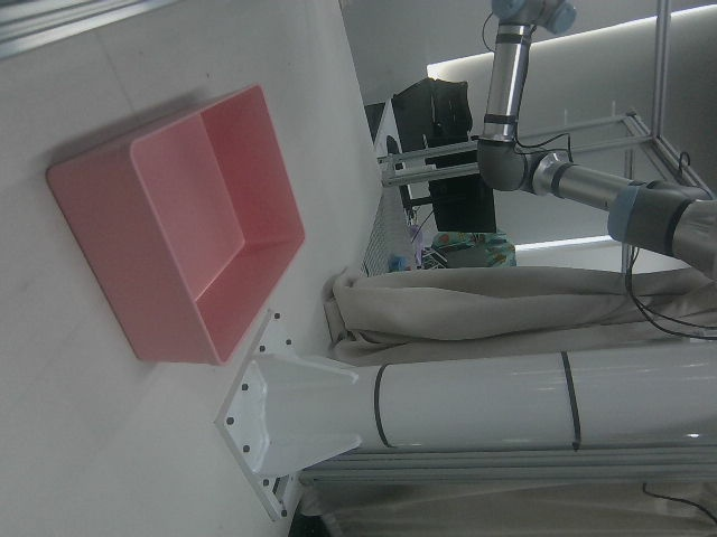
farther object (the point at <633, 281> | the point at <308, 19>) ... point at <308, 19>
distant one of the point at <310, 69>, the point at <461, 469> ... point at <310, 69>
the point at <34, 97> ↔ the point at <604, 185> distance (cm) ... 112.7
